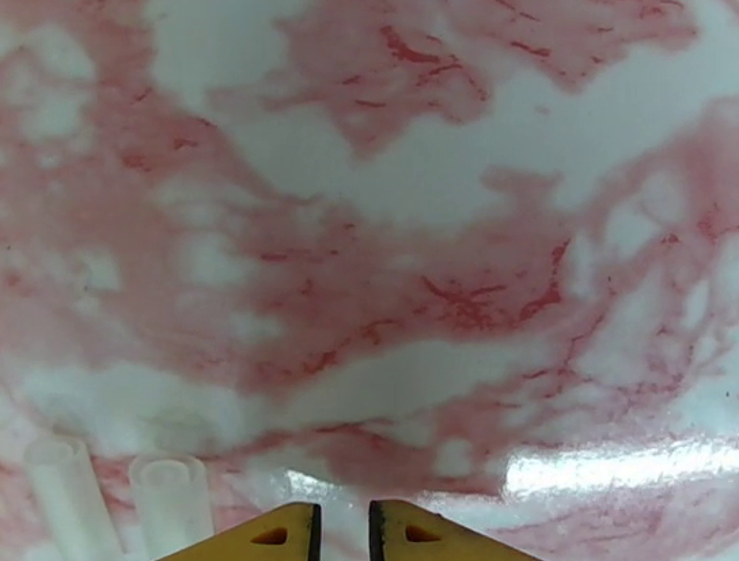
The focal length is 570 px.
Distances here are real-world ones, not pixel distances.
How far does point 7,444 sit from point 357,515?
0.281ft

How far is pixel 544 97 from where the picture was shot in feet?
0.264

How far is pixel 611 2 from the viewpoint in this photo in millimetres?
75

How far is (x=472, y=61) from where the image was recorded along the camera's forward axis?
80mm

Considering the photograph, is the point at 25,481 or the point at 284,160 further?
the point at 25,481

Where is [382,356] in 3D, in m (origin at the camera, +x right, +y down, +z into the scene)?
(0.002, 0.013, 0.095)

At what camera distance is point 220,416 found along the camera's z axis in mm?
103

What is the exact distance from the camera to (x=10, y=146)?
9.3cm

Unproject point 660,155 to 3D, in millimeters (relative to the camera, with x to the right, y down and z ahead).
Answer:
(46, -19, 81)

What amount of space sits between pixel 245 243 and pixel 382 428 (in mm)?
40

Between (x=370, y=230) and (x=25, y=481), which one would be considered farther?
(x=25, y=481)

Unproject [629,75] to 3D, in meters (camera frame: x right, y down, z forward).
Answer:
(0.040, -0.031, 0.078)

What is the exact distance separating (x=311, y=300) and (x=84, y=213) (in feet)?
0.146

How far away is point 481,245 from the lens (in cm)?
8.8

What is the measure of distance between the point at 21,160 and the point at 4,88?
1.5cm

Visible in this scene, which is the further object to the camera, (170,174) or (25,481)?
(25,481)

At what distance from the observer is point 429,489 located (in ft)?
0.335

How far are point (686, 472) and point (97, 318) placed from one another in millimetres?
118

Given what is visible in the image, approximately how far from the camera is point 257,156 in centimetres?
8.8

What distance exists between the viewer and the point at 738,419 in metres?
0.092

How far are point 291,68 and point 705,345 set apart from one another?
0.277ft
